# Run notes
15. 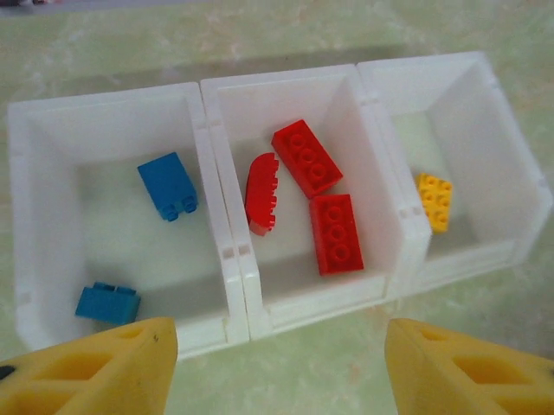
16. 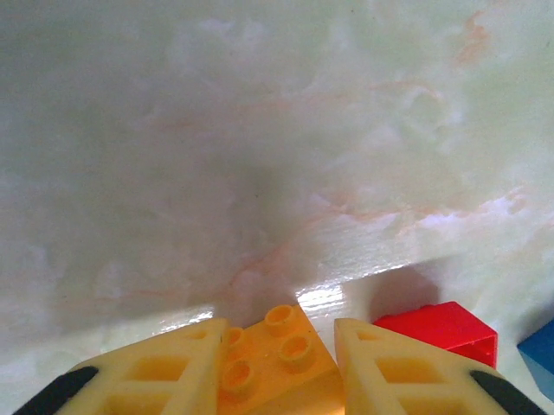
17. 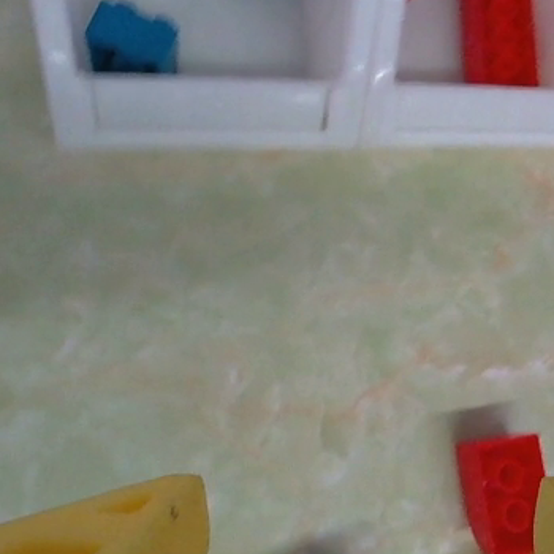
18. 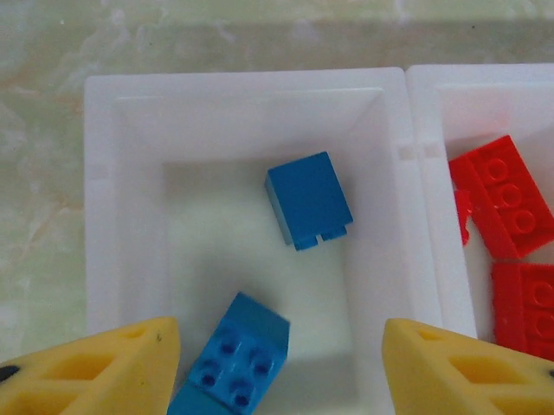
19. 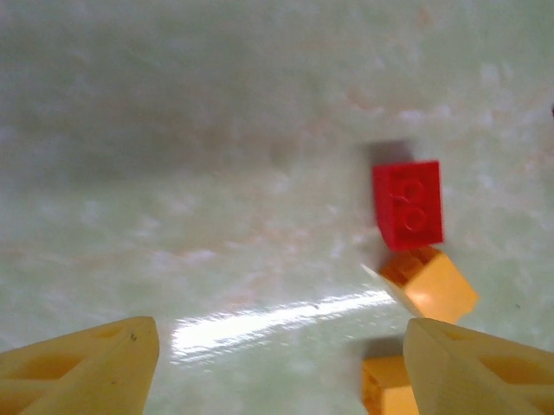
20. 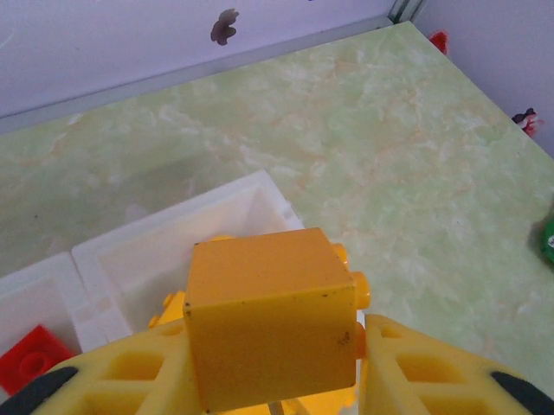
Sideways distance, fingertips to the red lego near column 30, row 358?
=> Left: 14 centimeters
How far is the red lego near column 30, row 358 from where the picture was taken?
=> 19 centimeters
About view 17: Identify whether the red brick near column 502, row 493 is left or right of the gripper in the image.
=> Right
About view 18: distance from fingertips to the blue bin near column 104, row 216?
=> 7 centimeters
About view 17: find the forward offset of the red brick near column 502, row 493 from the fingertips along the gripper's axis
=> 12 centimeters
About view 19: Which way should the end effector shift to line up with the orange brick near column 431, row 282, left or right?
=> Right
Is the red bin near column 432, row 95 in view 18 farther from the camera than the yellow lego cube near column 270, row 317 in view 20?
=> Yes
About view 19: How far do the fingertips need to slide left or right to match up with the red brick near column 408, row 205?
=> Right: 7 centimeters
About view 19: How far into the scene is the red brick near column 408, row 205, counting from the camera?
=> 19 centimeters
